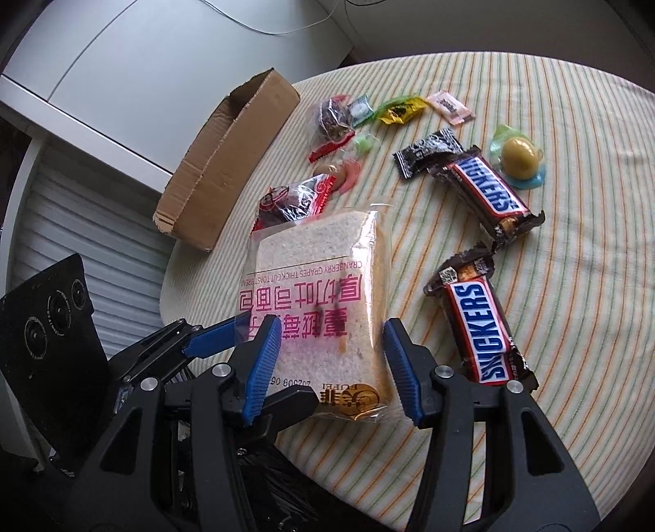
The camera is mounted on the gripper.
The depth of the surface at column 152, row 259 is 49.8 centimetres.
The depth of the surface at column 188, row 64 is 31.1 centimetres.
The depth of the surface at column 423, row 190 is 15.8 centimetres.
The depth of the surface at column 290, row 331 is 12.2 centimetres.
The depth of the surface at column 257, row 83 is 30.9 centimetres.
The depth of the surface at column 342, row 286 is 11.7 centimetres.
